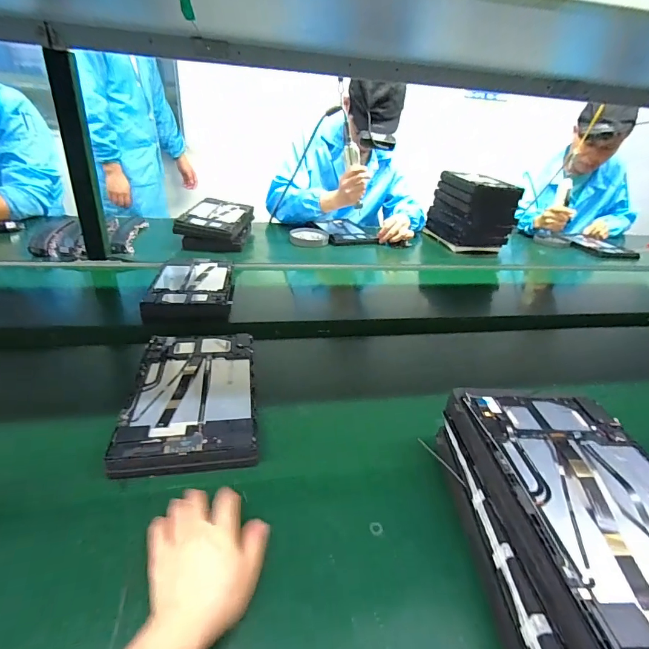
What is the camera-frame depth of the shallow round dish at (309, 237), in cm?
114.2
